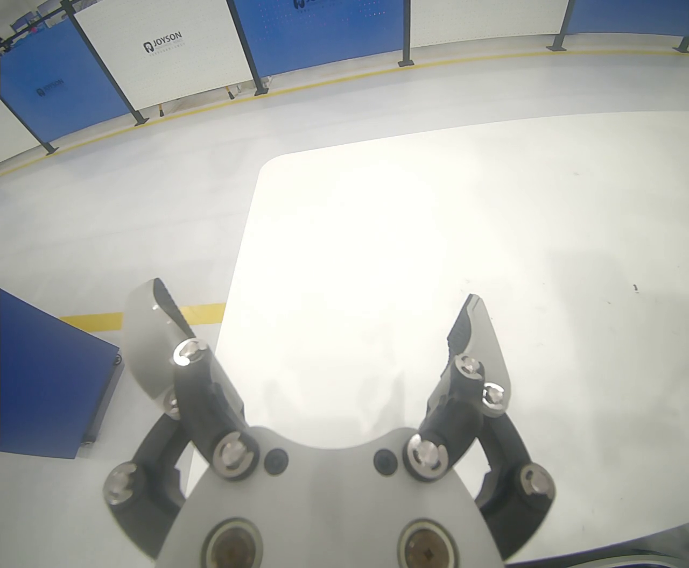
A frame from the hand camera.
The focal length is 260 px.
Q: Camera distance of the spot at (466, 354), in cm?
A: The camera is 9 cm from the spot at (466, 354).
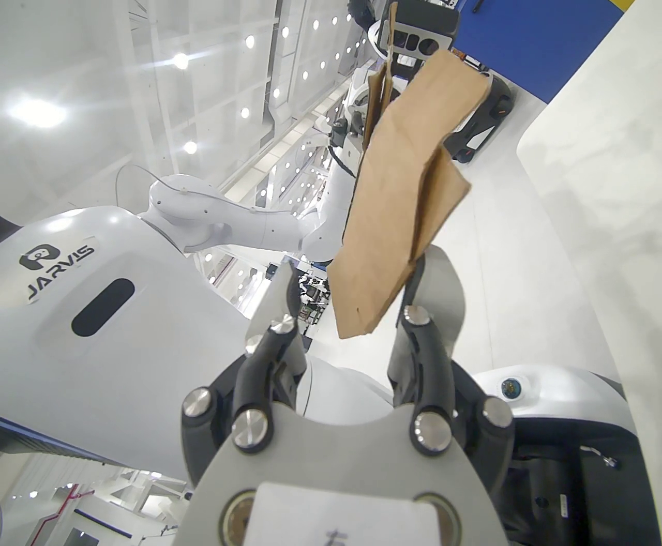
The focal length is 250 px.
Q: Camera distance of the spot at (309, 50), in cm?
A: The camera is 559 cm from the spot at (309, 50).
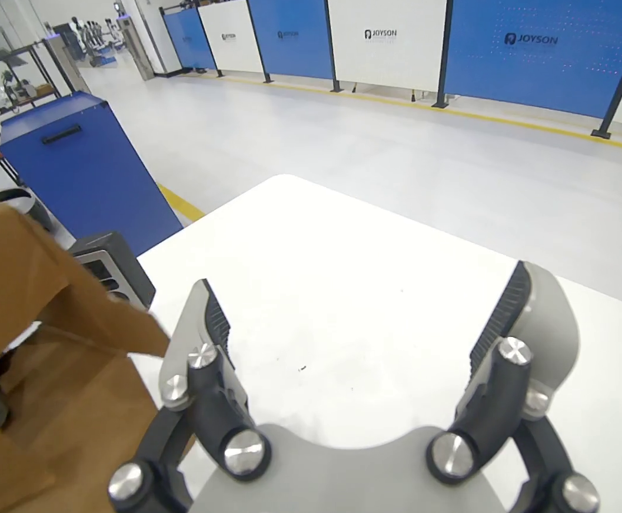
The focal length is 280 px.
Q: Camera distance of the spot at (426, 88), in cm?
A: The camera is 282 cm from the spot at (426, 88).
